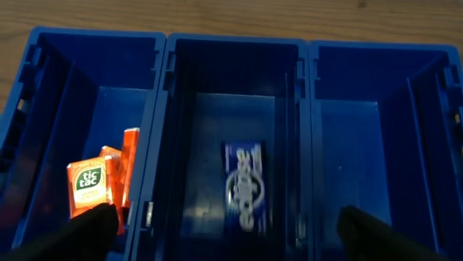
Find the offset of the blue plastic three-compartment tray at <307, 130> from the fingertip point, expressed in the gripper frame.
right by 5 centimetres, up by 0 centimetres, forward by 6 centimetres
